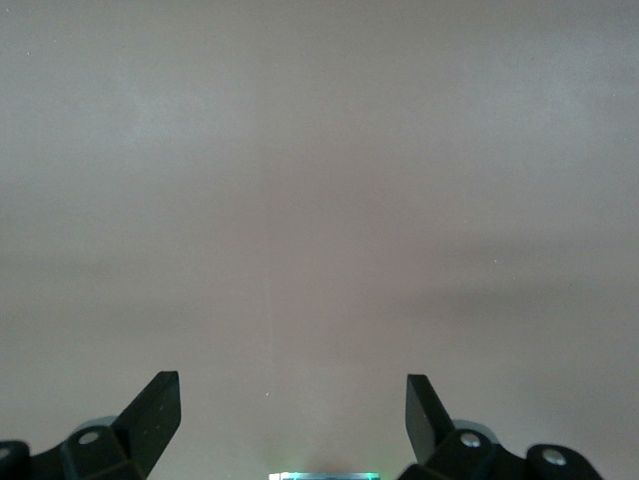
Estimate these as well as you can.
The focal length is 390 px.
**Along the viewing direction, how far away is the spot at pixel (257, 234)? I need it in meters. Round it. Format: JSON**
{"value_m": 0.59}

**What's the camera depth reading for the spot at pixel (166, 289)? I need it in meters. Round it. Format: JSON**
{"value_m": 0.62}

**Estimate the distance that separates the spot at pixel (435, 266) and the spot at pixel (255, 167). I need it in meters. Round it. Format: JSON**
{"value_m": 0.31}

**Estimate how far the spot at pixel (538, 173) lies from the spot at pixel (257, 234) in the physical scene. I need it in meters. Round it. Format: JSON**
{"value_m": 0.43}

